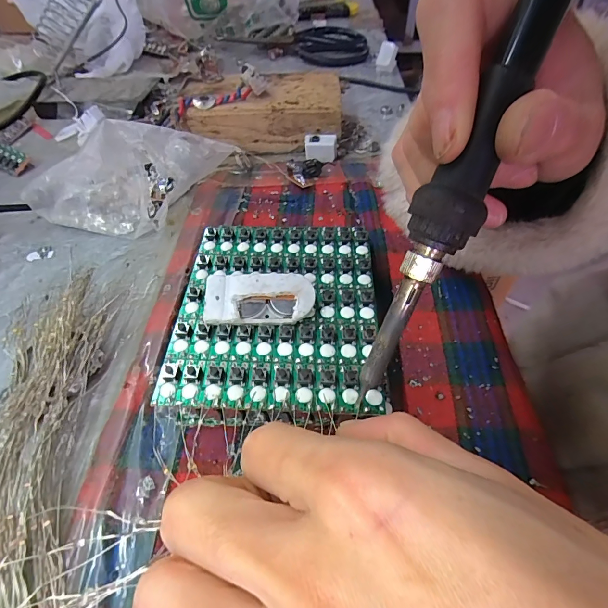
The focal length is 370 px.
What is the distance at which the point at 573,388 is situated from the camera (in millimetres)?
291

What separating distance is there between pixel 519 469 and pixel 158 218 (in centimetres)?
26.1

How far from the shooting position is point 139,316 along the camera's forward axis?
21.9cm

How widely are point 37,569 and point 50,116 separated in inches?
16.62

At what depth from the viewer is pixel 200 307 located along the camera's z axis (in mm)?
183

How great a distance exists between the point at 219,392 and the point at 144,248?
150 millimetres

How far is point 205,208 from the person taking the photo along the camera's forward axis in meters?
0.279

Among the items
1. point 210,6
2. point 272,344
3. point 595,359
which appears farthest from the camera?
point 210,6

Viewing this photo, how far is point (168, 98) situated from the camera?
16.23 inches

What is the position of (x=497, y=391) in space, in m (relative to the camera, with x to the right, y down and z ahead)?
(0.094, 0.043, 0.182)

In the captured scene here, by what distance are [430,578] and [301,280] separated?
0.423ft

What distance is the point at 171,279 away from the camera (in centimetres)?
23.1

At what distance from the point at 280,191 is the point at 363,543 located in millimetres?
264

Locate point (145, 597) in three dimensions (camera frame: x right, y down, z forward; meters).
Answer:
(-0.034, 0.064, 0.081)

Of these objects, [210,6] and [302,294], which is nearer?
[302,294]

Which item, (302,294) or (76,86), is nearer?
(302,294)

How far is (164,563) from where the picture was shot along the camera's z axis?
0.086 m

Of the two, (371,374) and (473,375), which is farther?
(473,375)

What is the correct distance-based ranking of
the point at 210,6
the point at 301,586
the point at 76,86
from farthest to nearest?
the point at 210,6, the point at 76,86, the point at 301,586

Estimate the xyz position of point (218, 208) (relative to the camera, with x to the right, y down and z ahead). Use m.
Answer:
(-0.064, -0.072, 0.279)

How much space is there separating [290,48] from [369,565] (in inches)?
22.86

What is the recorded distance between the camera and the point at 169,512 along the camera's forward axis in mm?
93

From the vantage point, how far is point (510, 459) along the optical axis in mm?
161
